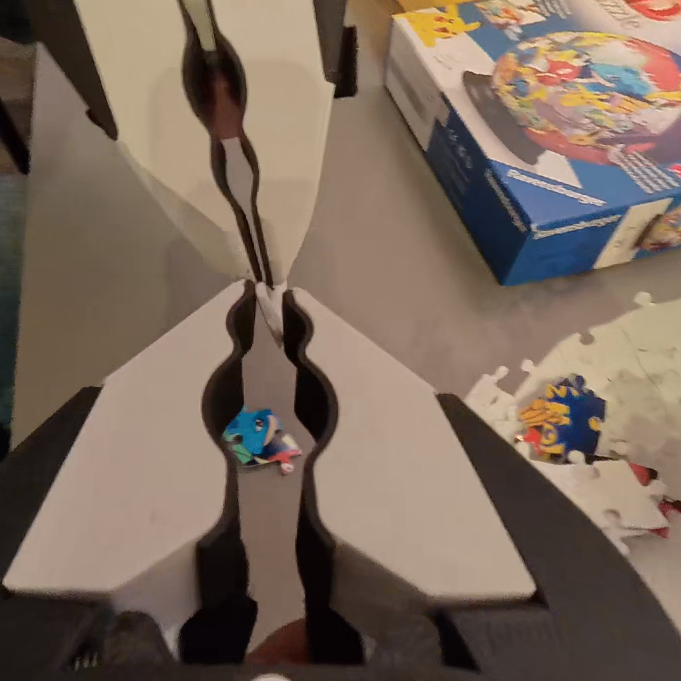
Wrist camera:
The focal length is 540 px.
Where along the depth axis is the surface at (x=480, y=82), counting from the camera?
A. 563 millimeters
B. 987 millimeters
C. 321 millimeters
C.
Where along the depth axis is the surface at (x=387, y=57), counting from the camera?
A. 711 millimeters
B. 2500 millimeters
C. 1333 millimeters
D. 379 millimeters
D.
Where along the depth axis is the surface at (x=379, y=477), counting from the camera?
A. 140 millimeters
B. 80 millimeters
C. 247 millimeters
B.
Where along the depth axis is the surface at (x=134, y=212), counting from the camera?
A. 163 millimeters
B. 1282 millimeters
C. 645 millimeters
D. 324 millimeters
D.
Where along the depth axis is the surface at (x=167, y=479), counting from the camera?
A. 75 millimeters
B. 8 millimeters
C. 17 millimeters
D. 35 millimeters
A.
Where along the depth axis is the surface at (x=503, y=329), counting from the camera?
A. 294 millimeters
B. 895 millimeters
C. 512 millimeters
A.
